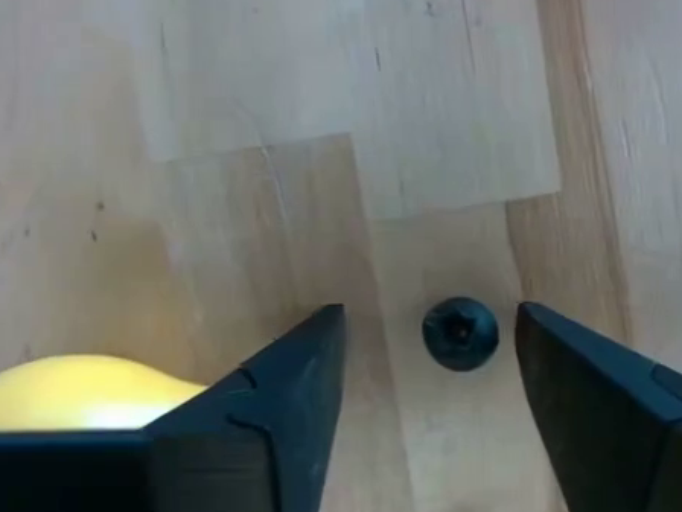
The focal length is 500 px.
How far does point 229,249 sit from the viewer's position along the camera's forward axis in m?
0.111

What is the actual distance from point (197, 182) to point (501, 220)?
66 millimetres

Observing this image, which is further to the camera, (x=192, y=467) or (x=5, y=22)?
(x=5, y=22)

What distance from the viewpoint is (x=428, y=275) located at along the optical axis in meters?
0.108

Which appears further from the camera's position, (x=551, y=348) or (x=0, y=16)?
(x=0, y=16)

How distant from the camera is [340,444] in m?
0.114

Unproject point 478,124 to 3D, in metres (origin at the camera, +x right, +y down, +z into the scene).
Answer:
(0.030, -0.028, 0.103)

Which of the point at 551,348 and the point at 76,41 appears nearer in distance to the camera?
the point at 551,348

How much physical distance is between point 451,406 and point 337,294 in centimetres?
3.6

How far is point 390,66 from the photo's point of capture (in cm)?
10.3

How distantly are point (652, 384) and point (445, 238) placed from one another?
52 millimetres

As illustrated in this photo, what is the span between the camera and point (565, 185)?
0.104 meters

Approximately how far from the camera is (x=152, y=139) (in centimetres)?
10.9

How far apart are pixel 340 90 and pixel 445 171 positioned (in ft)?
0.092

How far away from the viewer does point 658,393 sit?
6.1cm

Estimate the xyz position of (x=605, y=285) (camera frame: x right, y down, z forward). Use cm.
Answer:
(5.9, 0.7, 10.5)

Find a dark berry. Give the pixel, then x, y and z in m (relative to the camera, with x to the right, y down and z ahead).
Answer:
[460,336], at (0.026, 0.017, 0.105)

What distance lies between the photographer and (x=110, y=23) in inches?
4.19
